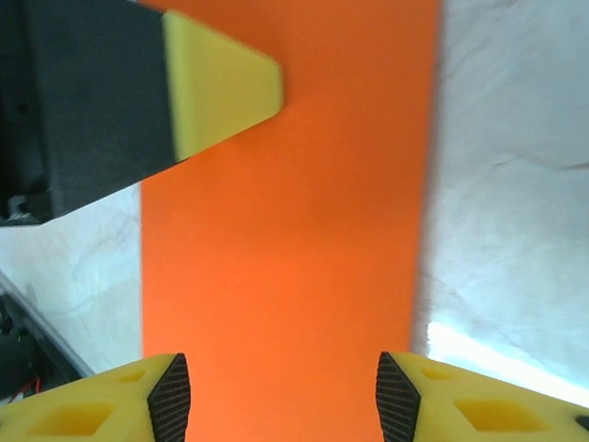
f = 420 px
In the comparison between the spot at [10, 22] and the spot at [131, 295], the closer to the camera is the spot at [10, 22].
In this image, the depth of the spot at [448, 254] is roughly 15.0 centimetres.
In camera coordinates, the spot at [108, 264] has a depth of 31.1 centimetres.
